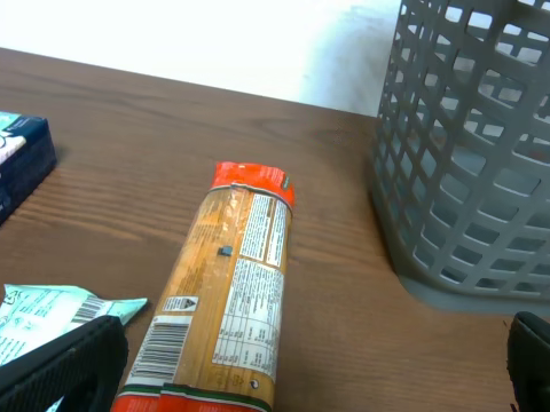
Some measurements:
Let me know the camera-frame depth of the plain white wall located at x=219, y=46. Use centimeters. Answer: 55.7 centimeters
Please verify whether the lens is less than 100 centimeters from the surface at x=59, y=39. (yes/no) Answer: Yes
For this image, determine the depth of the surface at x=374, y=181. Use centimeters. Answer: 39.5 centimeters
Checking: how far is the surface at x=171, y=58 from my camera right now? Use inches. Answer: 22.6 inches
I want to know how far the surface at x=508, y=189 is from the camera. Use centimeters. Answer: 20.7 centimeters
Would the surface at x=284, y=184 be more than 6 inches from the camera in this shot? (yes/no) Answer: Yes
